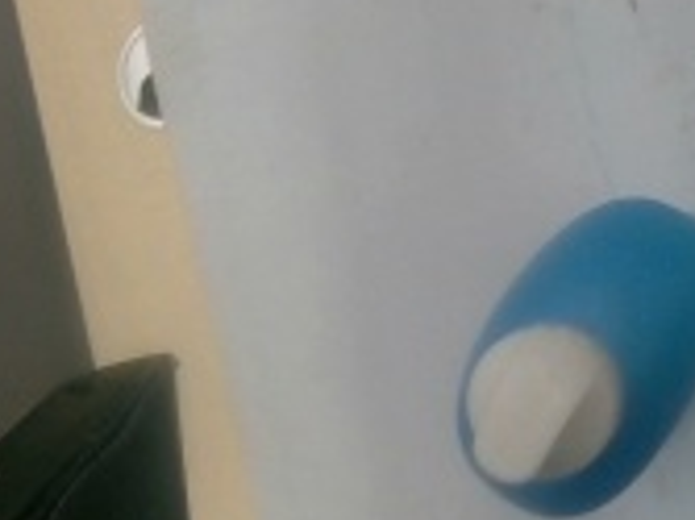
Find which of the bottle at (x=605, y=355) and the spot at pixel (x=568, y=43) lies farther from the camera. spot at pixel (x=568, y=43)
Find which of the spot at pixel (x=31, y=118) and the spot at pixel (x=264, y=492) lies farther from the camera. spot at pixel (x=31, y=118)
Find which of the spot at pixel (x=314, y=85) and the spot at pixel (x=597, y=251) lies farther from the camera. spot at pixel (x=314, y=85)
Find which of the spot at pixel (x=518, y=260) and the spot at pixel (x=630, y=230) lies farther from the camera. spot at pixel (x=518, y=260)
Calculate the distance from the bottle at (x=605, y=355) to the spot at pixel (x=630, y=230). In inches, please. 1.6
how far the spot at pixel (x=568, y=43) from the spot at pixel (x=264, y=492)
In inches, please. 9.9
